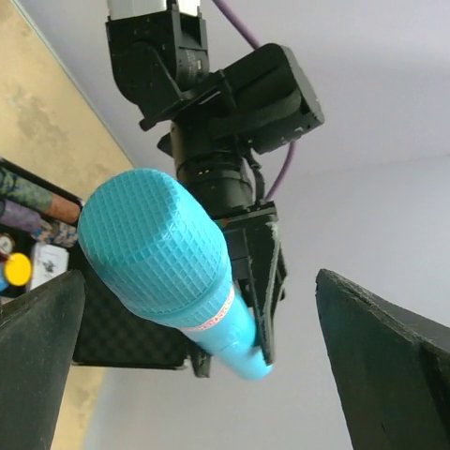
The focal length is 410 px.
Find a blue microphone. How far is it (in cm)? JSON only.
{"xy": [152, 241], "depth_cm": 11.7}
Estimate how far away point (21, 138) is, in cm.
69.5
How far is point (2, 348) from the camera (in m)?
0.092
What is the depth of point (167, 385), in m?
0.807
